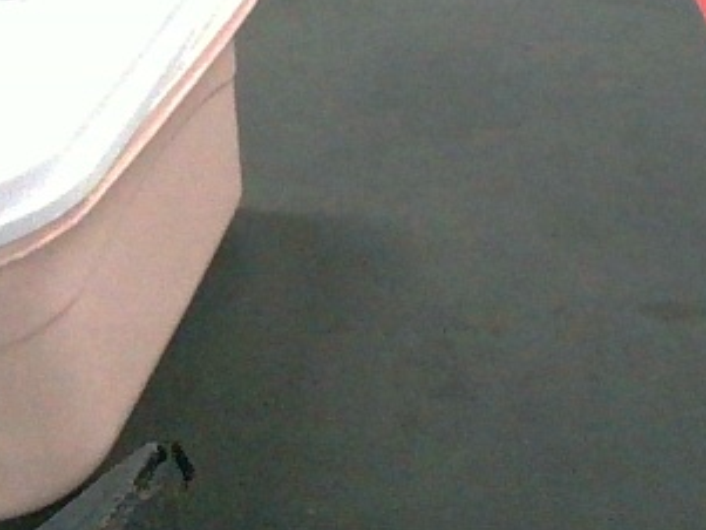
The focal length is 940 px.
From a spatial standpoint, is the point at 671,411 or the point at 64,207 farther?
the point at 671,411

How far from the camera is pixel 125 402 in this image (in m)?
0.411

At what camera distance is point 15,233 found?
0.995 feet

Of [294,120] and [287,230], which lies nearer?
[287,230]

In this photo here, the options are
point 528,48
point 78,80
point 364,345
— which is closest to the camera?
point 78,80

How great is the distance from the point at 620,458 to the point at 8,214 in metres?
0.264

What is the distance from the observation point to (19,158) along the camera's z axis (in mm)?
314

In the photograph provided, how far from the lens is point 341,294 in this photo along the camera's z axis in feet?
1.733

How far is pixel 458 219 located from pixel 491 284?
0.079m

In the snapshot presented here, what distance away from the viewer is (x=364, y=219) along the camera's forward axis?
0.602 m

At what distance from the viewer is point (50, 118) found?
13.33 inches

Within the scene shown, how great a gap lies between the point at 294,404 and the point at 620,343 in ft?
0.548

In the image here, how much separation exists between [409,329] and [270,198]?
0.178m

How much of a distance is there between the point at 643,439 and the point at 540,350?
78 millimetres

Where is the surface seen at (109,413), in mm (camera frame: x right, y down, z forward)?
(-98, 61, 396)

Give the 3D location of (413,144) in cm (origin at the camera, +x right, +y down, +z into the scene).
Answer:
(4.6, -9.0, 70.3)

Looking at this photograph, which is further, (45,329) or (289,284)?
(289,284)

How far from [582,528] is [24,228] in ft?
0.784

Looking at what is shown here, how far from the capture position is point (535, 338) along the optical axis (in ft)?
1.579

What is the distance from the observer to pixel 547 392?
445mm

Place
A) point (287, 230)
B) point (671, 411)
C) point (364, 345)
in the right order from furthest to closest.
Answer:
point (287, 230) → point (364, 345) → point (671, 411)

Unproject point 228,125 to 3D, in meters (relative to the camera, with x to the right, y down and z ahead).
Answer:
(-0.068, -0.077, 0.536)

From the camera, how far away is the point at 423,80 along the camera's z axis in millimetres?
813
